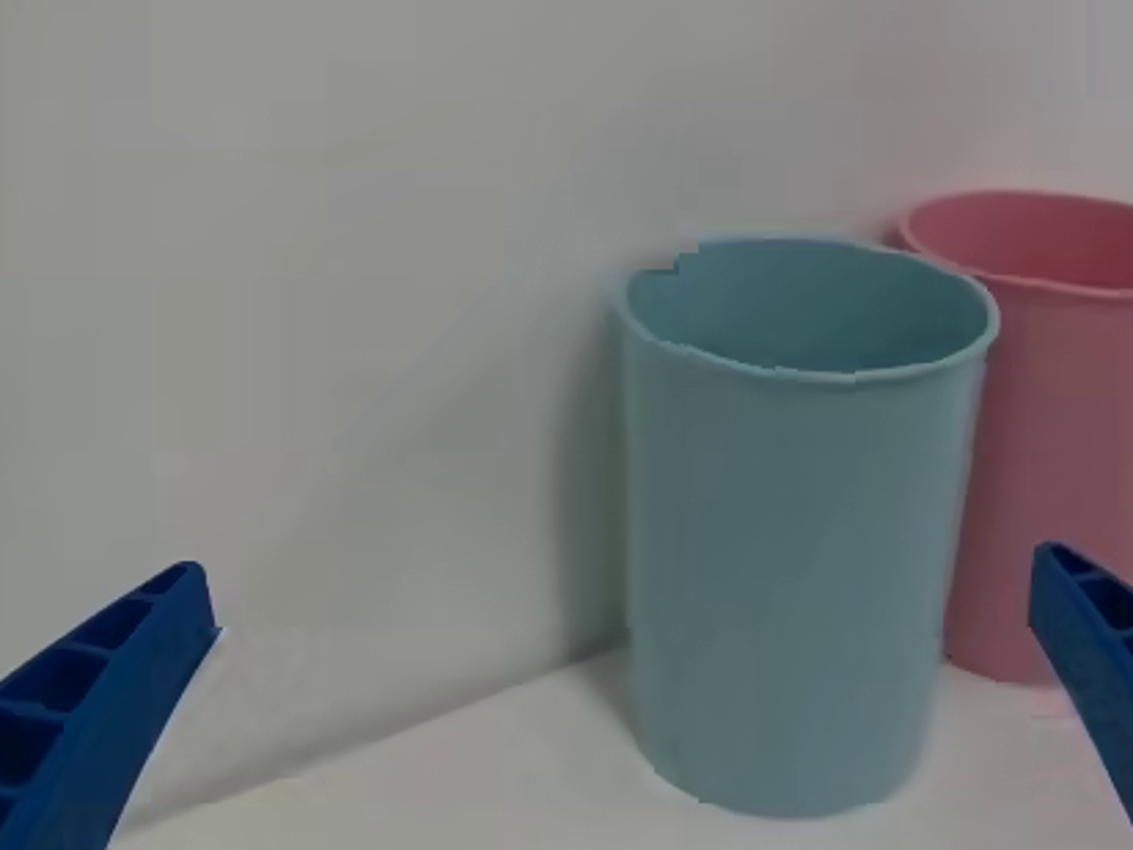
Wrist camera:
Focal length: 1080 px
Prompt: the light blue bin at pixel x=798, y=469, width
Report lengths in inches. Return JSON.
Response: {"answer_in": 5.4}

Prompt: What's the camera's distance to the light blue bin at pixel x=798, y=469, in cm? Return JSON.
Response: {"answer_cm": 40.3}

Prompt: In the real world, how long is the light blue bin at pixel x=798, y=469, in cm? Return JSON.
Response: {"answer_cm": 26.0}

